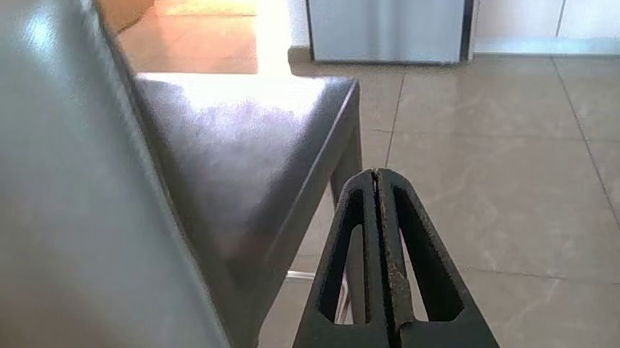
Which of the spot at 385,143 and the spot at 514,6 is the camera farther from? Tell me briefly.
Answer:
the spot at 514,6
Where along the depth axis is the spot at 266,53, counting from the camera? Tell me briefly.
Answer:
Approximately 2.22 m.
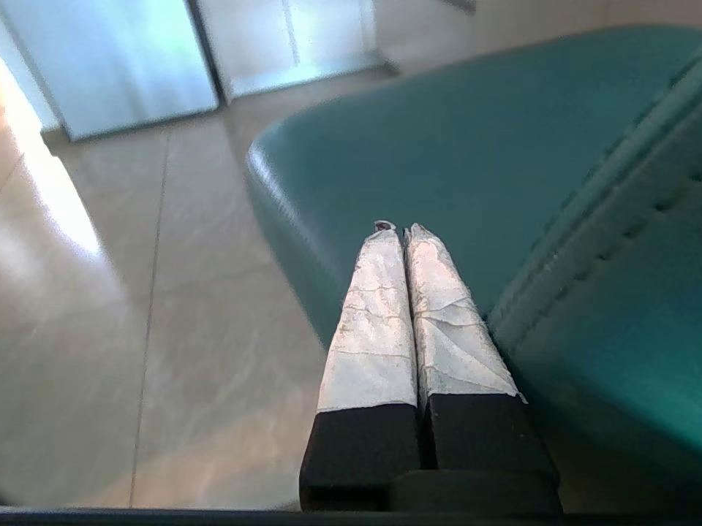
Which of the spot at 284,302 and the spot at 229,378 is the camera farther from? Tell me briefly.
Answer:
the spot at 284,302
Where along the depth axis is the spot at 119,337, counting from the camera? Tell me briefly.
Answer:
Approximately 1.08 m.
